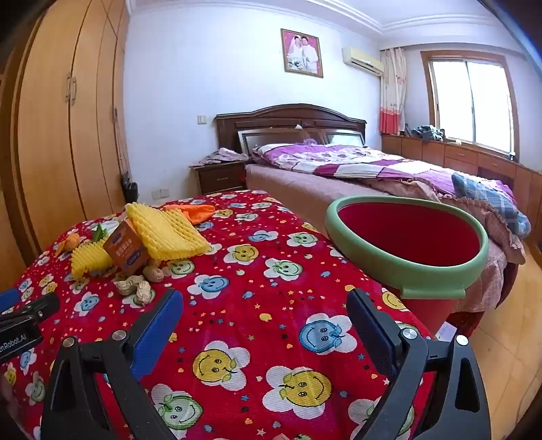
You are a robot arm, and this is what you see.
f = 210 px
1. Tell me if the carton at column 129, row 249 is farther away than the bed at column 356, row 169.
no
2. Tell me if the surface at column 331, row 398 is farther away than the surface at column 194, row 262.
no
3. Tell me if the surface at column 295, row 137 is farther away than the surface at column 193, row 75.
yes
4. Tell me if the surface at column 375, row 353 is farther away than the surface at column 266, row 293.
no
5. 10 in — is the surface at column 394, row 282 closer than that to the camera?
yes
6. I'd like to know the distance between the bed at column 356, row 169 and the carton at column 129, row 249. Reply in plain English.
It's about 41.8 in.
